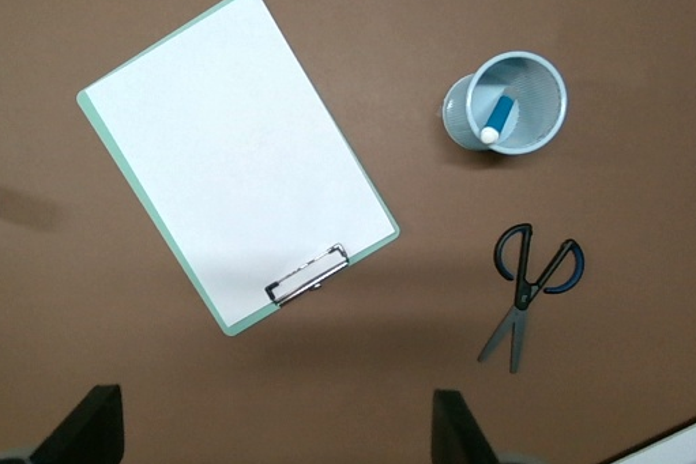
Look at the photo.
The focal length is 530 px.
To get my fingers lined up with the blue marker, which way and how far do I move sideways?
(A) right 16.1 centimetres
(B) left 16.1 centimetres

A

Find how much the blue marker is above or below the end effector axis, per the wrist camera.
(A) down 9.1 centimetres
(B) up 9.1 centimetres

B

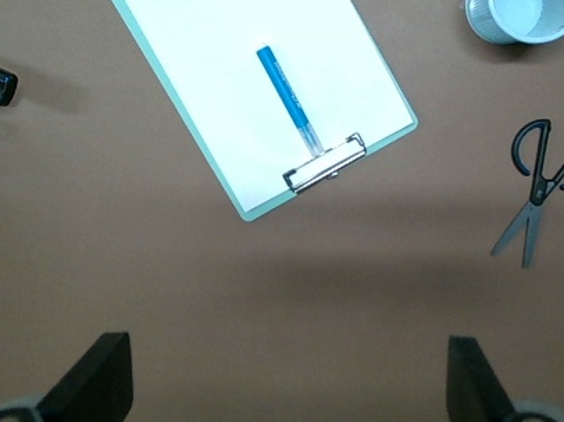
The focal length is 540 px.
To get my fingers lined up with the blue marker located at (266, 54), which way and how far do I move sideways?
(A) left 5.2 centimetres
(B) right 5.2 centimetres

A

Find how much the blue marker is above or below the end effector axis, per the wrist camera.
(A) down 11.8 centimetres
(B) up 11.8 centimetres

B

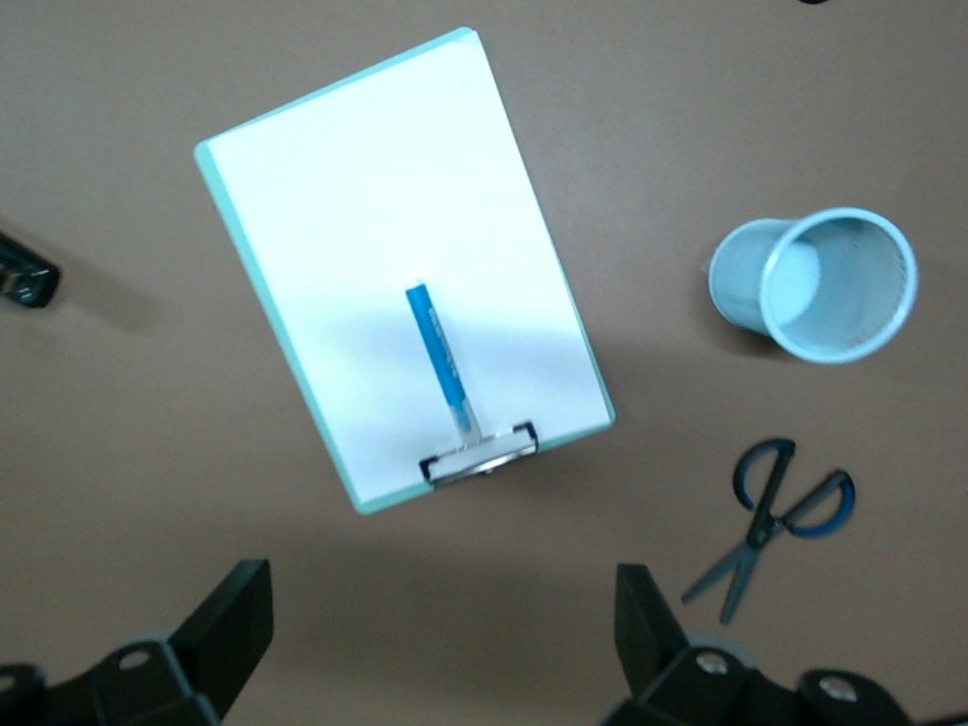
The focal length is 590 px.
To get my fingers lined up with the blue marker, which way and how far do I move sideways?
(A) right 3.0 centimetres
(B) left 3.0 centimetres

B

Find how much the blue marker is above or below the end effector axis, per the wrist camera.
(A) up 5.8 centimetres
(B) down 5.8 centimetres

A

